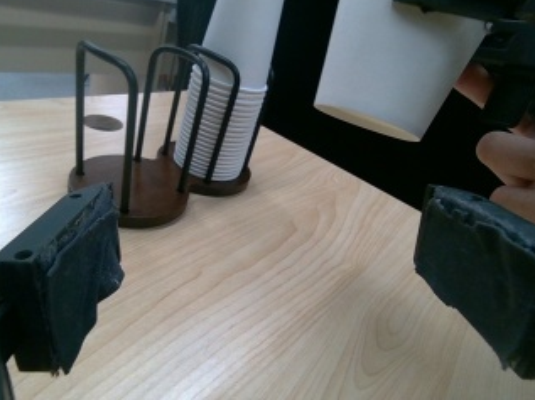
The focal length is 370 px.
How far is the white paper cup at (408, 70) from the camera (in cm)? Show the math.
Physical size ≈ 5.6 cm
Edge pixels: (328, 48), (453, 83)
Size in pixels = √((453 − 328)² + (83 − 48)²) = 130 px
Depth = focal length × physical size / size in pixels = 370 × 5.6 / 130 = 15.9 cm
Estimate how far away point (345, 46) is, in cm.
16.2
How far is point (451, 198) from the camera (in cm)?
8.7
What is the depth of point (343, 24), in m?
0.163
